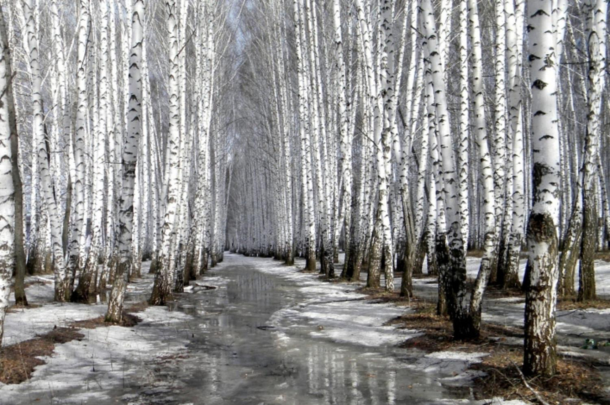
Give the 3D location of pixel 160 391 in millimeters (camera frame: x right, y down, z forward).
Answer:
(-1492, 1946, 5016)

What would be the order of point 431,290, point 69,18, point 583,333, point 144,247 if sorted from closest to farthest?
point 583,333 < point 431,290 < point 69,18 < point 144,247

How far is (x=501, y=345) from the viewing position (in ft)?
20.4

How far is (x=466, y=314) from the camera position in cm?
645

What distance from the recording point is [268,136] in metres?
33.1

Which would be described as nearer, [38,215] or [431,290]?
[431,290]

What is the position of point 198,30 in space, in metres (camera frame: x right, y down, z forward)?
(-3.64, -5.88, 16.64)

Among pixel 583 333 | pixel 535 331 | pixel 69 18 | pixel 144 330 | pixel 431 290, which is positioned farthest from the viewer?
pixel 69 18

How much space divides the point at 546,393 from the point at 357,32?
12691 mm

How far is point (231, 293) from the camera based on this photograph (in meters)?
14.5

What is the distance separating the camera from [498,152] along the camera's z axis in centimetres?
1004

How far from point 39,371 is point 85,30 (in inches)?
297

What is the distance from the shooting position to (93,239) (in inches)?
481

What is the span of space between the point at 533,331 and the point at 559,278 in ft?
19.0

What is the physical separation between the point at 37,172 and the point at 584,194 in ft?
66.1

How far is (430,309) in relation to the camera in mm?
8844

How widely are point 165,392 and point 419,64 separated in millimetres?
11712

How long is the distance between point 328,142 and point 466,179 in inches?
595

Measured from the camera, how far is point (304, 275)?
19.7 m

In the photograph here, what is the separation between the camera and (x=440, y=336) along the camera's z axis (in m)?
6.93

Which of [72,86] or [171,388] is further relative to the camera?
[72,86]

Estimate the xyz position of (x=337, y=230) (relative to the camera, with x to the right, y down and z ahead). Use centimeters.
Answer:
(128, 110, 1920)

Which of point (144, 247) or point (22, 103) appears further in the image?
point (144, 247)
